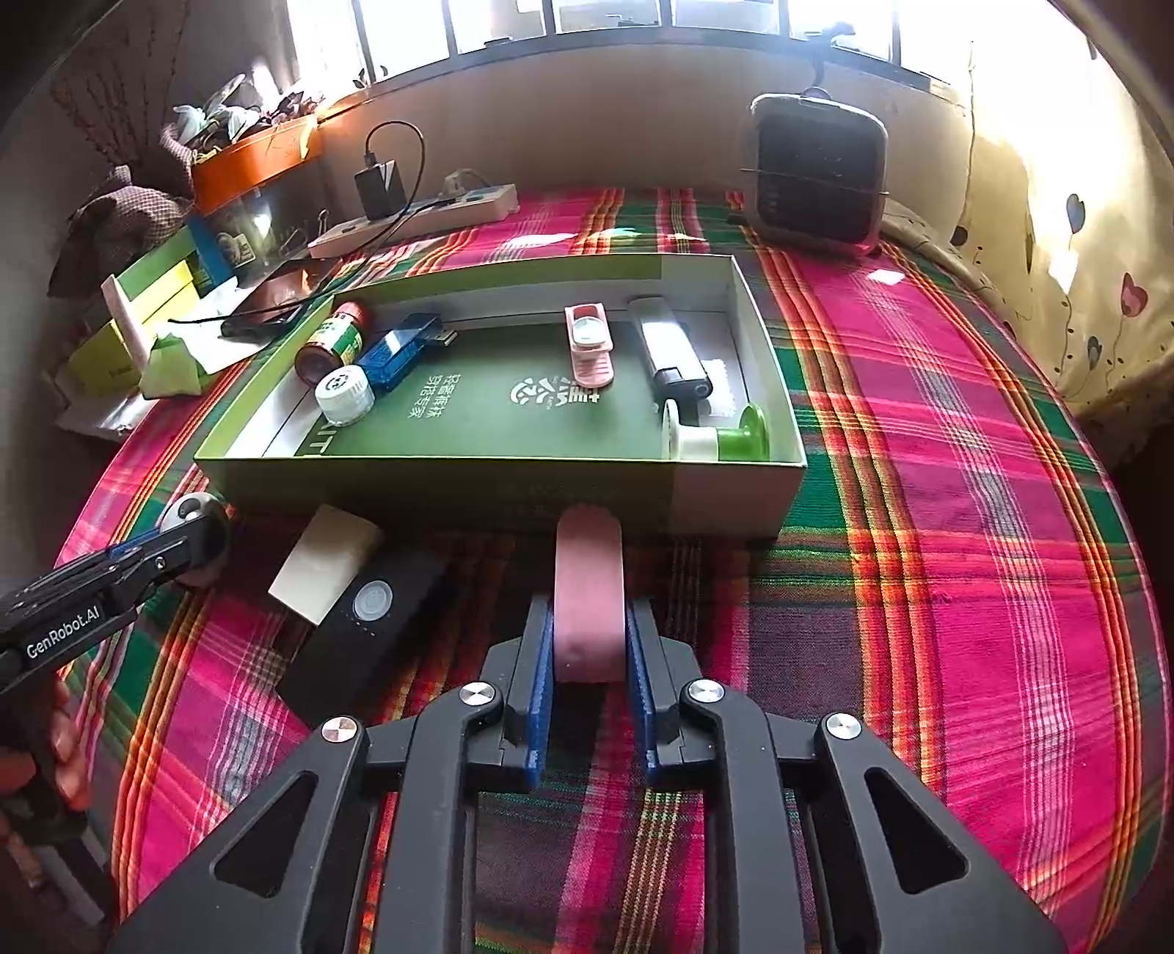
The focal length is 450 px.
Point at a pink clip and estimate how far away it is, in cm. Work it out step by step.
Pixel: (588, 544)
Opposite edges: (589, 505), (589, 682)
Apparent size = 682 - 505 = 177 px
Real size ~ 4.7 cm
Depth = focal length * real size / apparent size = 450 * 4.7 / 177 = 11.9 cm
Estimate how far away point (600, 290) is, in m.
0.223
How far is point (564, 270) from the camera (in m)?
0.216
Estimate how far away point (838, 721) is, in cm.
6.5
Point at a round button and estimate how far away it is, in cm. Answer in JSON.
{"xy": [373, 601], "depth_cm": 11.5}
